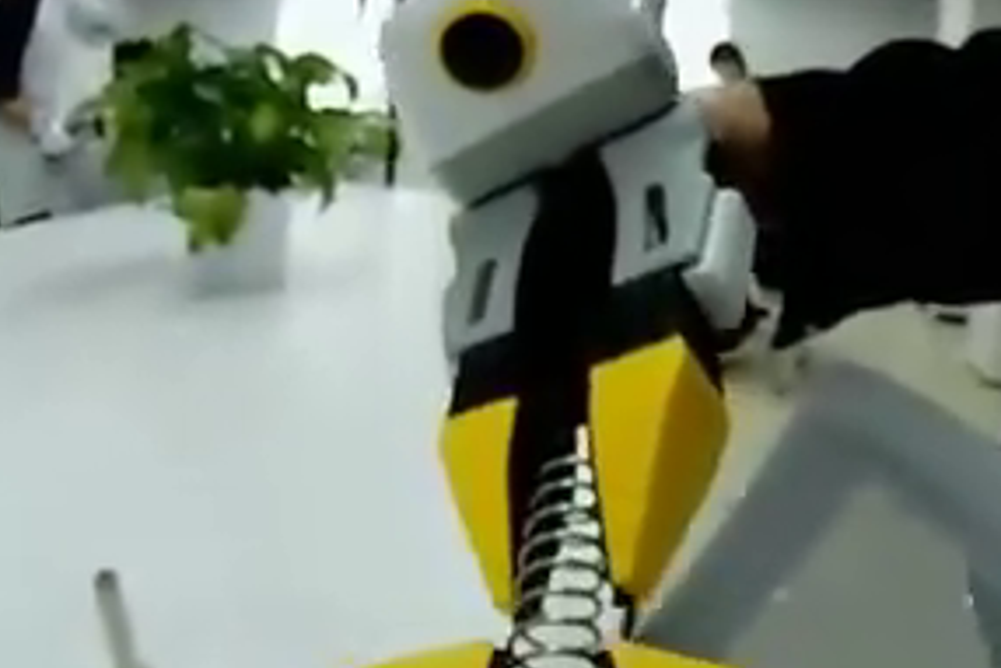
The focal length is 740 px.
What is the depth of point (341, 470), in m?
0.463
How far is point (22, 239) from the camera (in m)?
1.055
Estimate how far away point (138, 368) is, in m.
0.584
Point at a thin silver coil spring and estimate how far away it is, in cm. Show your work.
Pixel: (565, 596)
Edges: (514, 573), (612, 581)
Size in pixels = √((612 - 514)² + (581 - 573)²) = 98 px
Physical size ≈ 1.7 cm
Distance from the camera = focal length × physical size / size in pixels = 740 × 1.7 / 98 = 12.8 cm
